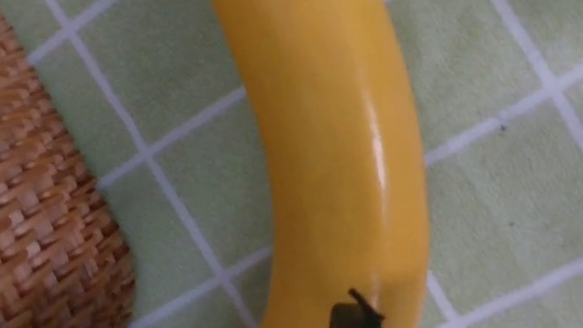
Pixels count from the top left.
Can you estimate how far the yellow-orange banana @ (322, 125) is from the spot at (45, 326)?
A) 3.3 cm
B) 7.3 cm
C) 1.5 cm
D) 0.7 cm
B
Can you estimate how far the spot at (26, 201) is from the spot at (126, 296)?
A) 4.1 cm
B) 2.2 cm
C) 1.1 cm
A
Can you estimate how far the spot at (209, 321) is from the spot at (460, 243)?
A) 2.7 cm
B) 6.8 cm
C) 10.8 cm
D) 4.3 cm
B
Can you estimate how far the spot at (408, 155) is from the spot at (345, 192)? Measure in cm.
1.4 cm
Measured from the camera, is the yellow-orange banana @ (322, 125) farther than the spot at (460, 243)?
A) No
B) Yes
A
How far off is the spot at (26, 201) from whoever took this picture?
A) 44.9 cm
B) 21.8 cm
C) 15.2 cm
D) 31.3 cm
C
